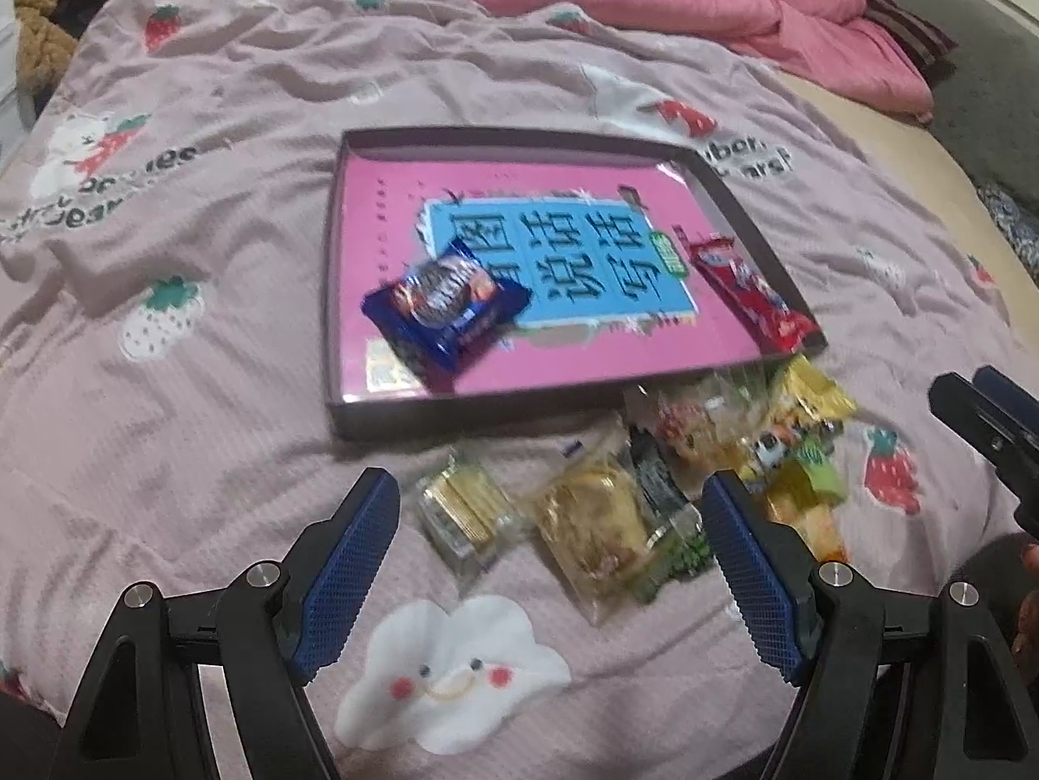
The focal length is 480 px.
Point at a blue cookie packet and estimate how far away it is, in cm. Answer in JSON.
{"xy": [432, 315], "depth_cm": 23.4}
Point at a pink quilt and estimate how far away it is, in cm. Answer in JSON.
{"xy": [796, 19], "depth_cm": 85.1}
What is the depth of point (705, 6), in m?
0.720
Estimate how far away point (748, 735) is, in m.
0.170
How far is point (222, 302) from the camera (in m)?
0.234
